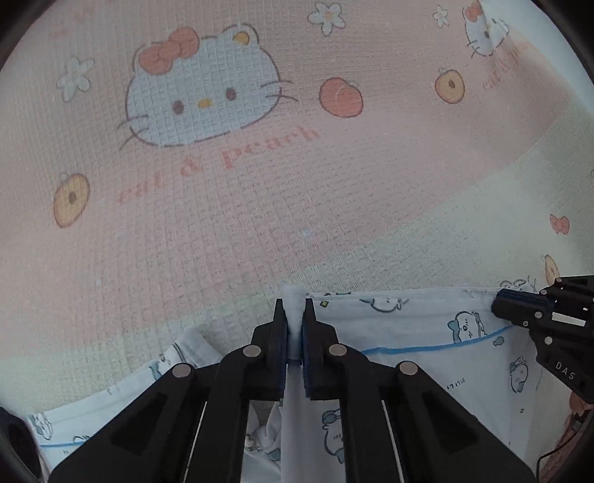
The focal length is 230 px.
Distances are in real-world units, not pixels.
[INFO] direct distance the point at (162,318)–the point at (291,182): 0.137m
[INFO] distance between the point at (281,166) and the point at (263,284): 0.107m
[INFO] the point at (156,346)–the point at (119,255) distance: 0.080m
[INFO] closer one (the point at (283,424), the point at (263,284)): The point at (283,424)
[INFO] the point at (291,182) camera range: 0.179m
